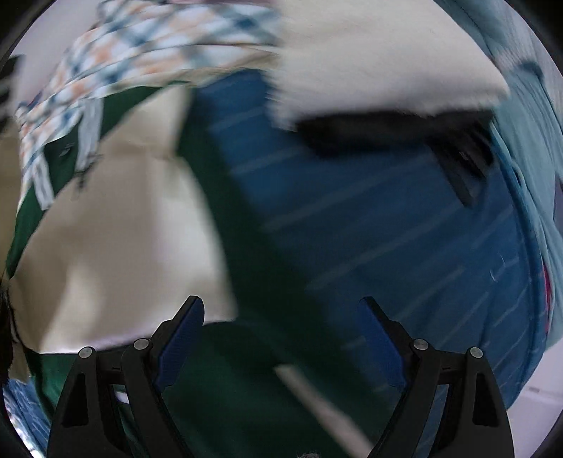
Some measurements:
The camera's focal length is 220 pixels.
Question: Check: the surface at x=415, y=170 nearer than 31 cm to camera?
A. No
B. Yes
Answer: B. Yes

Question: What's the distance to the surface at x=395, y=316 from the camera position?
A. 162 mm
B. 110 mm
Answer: A. 162 mm

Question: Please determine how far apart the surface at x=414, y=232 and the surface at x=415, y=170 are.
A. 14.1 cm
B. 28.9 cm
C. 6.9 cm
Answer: C. 6.9 cm

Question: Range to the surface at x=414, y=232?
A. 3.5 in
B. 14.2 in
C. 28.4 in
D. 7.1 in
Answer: D. 7.1 in

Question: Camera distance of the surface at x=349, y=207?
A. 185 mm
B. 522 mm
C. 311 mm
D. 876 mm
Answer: A. 185 mm

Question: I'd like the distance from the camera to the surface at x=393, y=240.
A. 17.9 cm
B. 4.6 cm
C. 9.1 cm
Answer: A. 17.9 cm

